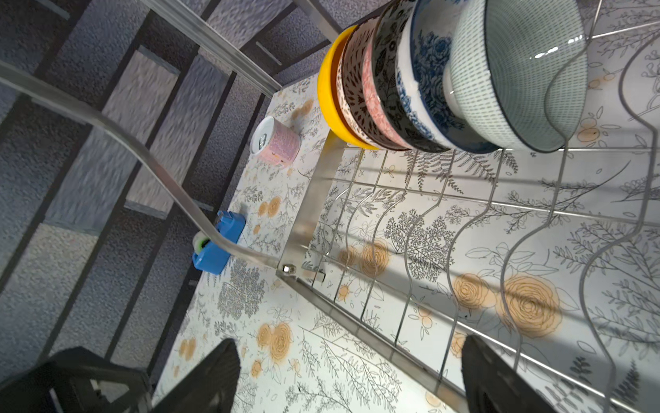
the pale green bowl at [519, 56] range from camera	178 mm
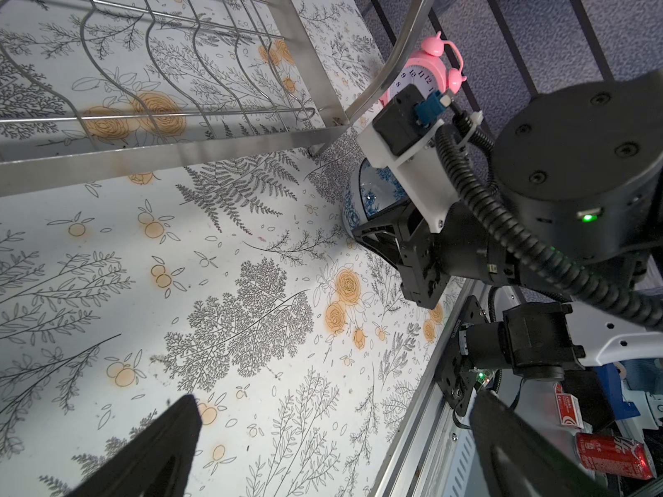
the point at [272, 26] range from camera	369 mm
